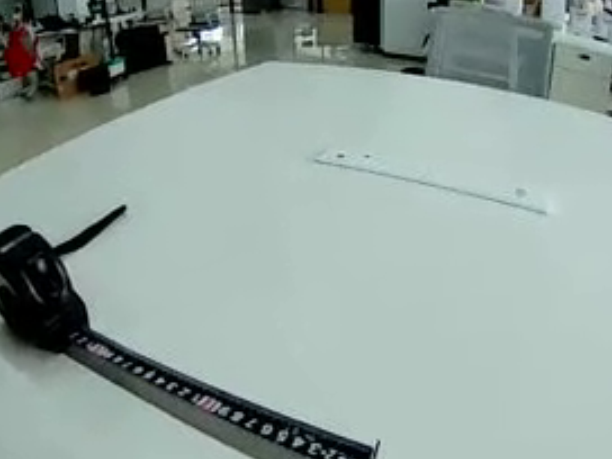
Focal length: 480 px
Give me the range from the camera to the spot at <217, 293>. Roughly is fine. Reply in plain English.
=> The spot at <217, 293> appears at a camera distance of 0.38 m.
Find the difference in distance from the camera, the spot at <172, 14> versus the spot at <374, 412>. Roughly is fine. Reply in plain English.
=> Measured from the camera, the spot at <172, 14> sits behind the spot at <374, 412> by 5.16 m.
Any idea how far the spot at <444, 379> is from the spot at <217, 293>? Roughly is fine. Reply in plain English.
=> The Euclidean distance from the spot at <444, 379> to the spot at <217, 293> measures 0.19 m.
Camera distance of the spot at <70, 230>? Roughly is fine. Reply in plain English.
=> The depth of the spot at <70, 230> is 0.47 m.
